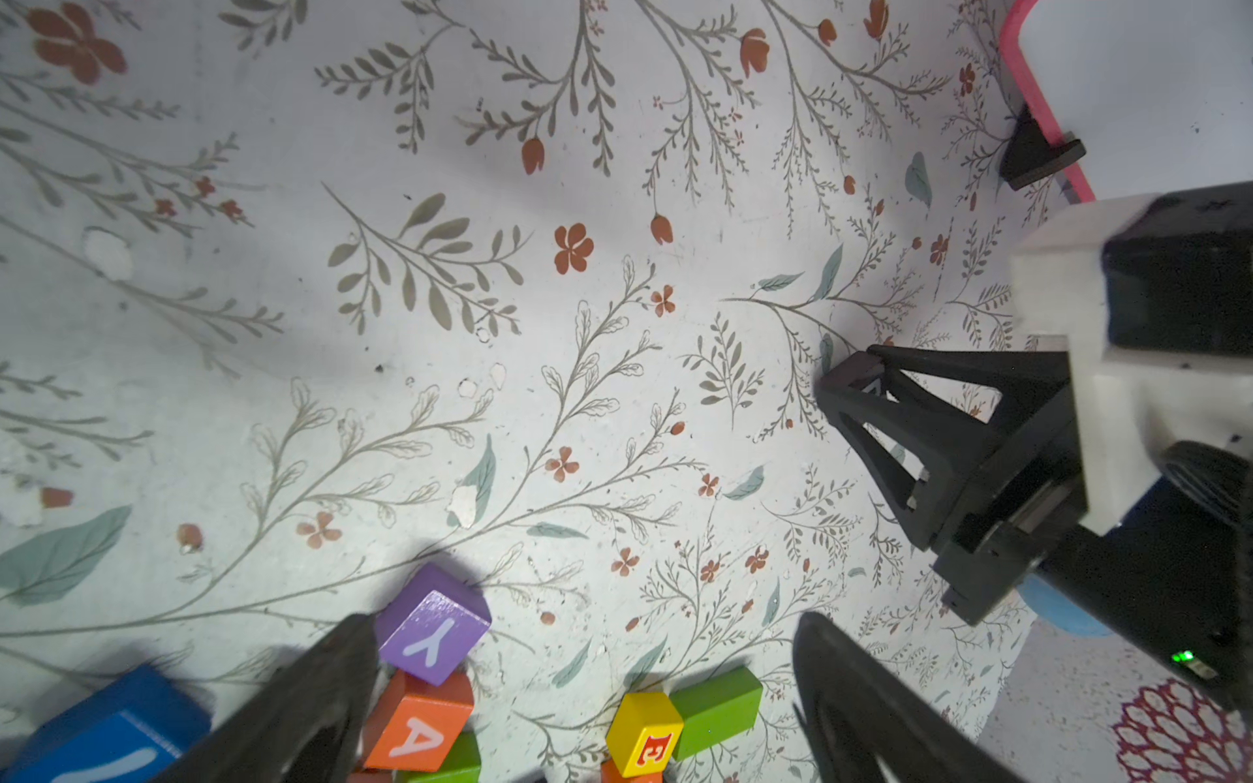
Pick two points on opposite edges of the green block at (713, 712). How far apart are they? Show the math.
Actual span ≈ 3.5 cm
Edge pixels: (701, 683), (725, 741)
Span in the image = √((725 − 701)² + (741 − 683)²) = 63 px
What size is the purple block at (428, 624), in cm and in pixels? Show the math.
Actual span ≈ 3.3 cm
Edge pixels: (396, 598), (466, 655)
Span in the image = √((466 − 396)² + (655 − 598)²) = 90 px
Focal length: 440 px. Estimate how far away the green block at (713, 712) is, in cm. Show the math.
Depth = focal length × actual span / span in the image = 440 × 3.5 / 63 = 24.4 cm
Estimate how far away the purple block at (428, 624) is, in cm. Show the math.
Depth = focal length × actual span / span in the image = 440 × 3.3 / 90 = 16.1 cm
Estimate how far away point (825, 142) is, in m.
0.20
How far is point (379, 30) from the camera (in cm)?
12.1
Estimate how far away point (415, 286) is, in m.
0.14
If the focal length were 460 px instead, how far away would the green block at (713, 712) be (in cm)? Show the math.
Depth = focal length × actual span / span in the image = 460 × 3.5 / 63 = 25.6 cm
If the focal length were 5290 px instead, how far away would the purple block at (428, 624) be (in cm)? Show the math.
Depth = focal length × actual span / span in the image = 5290 × 3.3 / 90 = 194.0 cm
